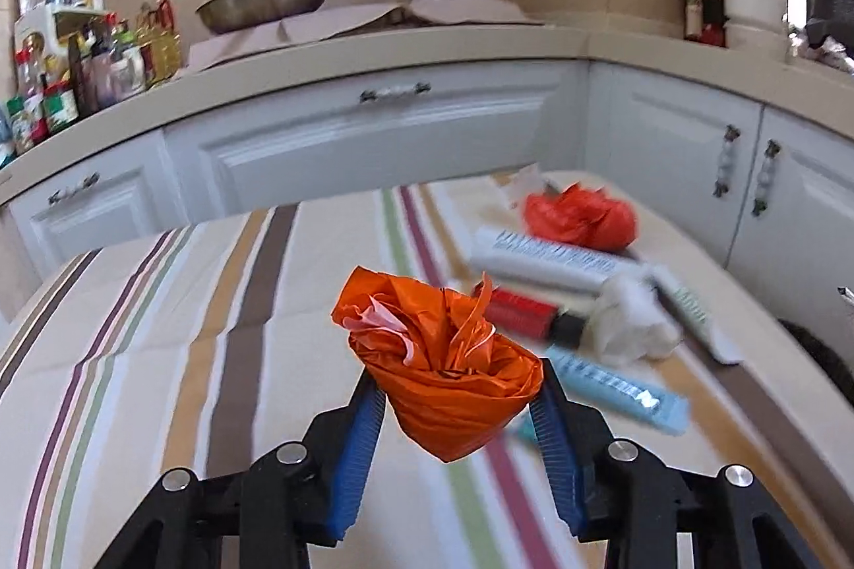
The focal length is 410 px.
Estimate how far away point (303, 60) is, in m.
0.521
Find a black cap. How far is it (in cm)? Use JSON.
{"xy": [565, 333], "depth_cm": 22.3}
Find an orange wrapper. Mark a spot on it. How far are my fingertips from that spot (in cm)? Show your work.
Where the fingertips would meet: pixel (454, 380), depth ~ 13.1 cm
Orange wrapper: pixel (455, 380), depth ~ 9.7 cm
Forward = object depth - fingertip depth = 9.7 - 13.1 = -3.4 cm
Right of the fingertips ~ 0.0 cm
Down from the fingertips ~ -0.9 cm
Distance = sqrt(forward**2 + right**2 + down**2) = sqrt((-3.4)**2 + 0.0**2 + (-0.9)**2) = 3.5 cm
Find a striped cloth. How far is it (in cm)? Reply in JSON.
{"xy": [194, 348], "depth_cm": 24.0}
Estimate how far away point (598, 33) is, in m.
0.645
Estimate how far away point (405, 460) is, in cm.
17.5
